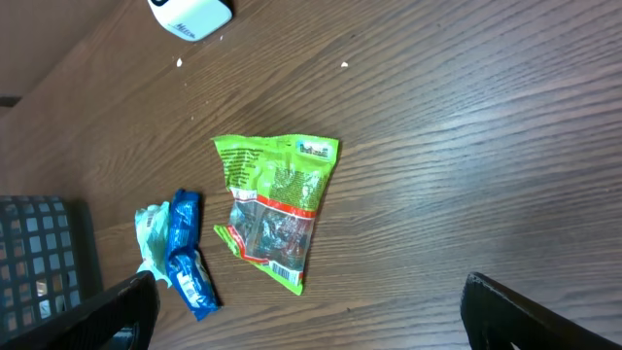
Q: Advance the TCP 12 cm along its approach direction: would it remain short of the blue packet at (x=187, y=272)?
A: yes
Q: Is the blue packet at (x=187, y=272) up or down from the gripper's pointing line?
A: down
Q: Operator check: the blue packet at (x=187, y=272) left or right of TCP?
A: left
